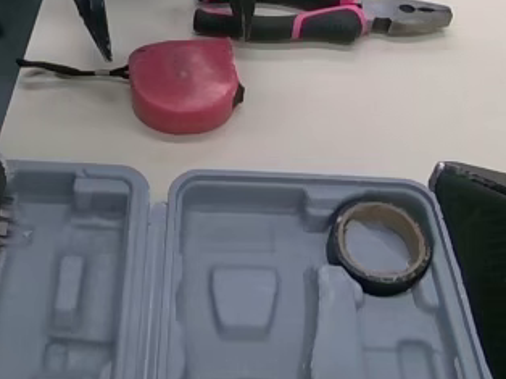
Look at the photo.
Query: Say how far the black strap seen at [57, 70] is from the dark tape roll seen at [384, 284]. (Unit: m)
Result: Approximately 0.205 m
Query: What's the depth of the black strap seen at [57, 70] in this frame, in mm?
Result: Approximately 352 mm
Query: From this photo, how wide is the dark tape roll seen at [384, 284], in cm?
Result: Approximately 4.2 cm
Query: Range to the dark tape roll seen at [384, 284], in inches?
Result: Approximately 9.8 in
